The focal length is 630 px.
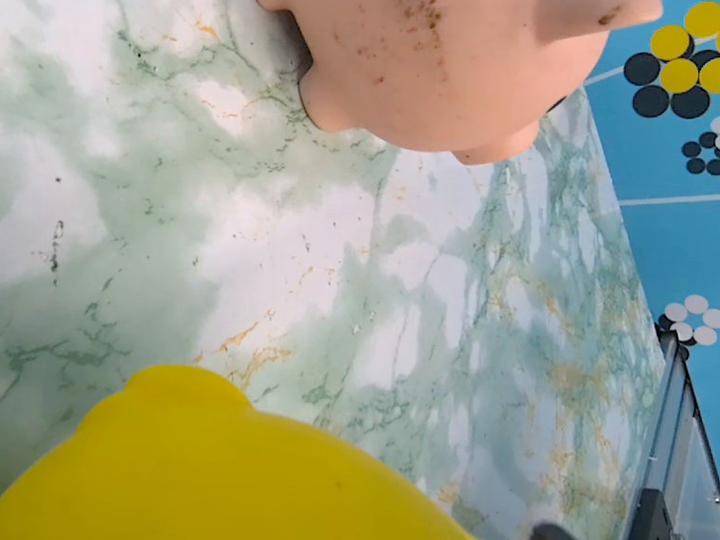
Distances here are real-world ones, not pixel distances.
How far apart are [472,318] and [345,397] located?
0.11m

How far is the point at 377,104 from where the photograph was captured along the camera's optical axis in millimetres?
211

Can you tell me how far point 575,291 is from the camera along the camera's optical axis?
454mm

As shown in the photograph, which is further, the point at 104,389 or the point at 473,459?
the point at 473,459

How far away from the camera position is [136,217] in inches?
6.05

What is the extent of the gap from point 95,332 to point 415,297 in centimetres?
15.6

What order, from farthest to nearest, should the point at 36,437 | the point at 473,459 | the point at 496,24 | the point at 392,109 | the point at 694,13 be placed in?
the point at 694,13 → the point at 473,459 → the point at 392,109 → the point at 496,24 → the point at 36,437

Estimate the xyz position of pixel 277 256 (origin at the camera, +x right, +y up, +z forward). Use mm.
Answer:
(-27, 4, 200)

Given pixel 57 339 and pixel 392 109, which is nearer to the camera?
pixel 57 339

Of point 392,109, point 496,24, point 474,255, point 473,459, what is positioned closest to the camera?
point 496,24

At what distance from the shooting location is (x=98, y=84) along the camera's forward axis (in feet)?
0.48

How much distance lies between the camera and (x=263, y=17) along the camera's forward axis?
207 millimetres

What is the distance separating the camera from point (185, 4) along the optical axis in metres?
0.18

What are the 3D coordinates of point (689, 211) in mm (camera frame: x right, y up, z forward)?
(291, 55, 675)

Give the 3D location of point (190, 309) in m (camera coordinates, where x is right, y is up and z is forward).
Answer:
(-0.046, -0.010, 0.167)

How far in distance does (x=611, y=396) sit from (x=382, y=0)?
36.7 cm

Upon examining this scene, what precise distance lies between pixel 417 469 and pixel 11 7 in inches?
8.10

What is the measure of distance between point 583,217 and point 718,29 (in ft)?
0.81

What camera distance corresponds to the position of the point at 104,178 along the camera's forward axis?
14.6 centimetres

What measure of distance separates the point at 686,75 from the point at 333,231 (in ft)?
1.72

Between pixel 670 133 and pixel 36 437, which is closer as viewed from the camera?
pixel 36 437

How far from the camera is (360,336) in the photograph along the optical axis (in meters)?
0.24

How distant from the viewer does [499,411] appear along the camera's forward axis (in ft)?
1.07
